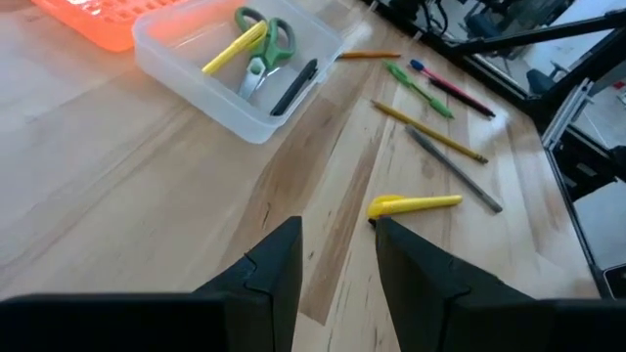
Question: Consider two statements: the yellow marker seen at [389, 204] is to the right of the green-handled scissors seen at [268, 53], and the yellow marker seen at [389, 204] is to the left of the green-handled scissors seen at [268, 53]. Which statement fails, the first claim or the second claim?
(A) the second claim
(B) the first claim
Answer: A

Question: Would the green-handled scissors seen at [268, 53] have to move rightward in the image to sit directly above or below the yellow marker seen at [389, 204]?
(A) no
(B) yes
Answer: B

